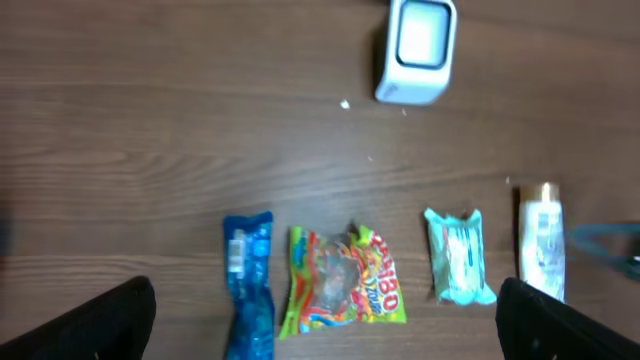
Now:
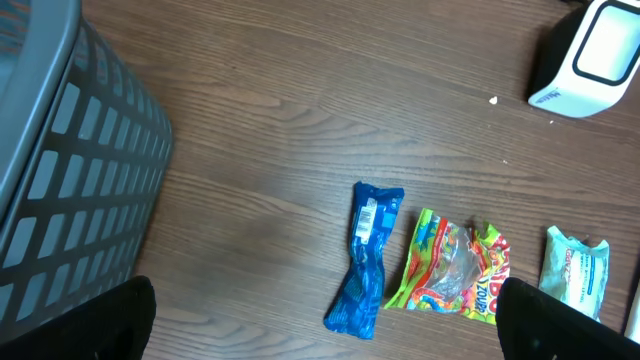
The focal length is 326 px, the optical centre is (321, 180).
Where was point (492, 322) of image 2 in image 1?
[393, 320]
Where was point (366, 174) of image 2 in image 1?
[234, 206]
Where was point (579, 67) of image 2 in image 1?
[403, 59]
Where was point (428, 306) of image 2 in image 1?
[321, 324]
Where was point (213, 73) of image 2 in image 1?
[42, 141]
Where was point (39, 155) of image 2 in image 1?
out of view
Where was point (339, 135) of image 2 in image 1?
[196, 174]
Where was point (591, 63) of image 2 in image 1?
[412, 54]
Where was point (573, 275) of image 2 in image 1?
[453, 252]
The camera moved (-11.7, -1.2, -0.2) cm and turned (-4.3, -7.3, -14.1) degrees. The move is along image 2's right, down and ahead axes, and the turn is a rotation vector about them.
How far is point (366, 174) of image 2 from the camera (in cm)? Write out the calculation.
In image 1: (234, 206)
Lens distortion: small
Without the rotation = (234, 206) rotated by (4.3, 7.3, 14.1) degrees = (276, 165)
Disparity in x = 276 - 366 = -90 px
Pixels from centre = 276 - 321 = -45 px
Depth = (focal length * move right - pixels from centre * move ahead) / disparity = (326 * (-11.7) - (-45) * (-0.2)) / (-90) = (-3814.2 - 9) / (-90) = -3823.2 / (-90) = 42.5 cm
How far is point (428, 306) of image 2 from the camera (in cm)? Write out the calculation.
In image 1: (321, 324)
Lens distortion: small
Without the rotation = (321, 324) rotated by (4.3, 7.3, 14.1) degrees = (330, 297)
Disparity in x = 330 - 428 = -98 px
Pixels from centre = 330 - 321 = 9 px
Depth = (focal length * move right - pixels from centre * move ahead) / disparity = (326 * (-11.7) - 9 * (-0.2)) / (-98) = (-3814.2 - (-1.8)) / (-98) = -3812.4 / (-98) = 38.9 cm
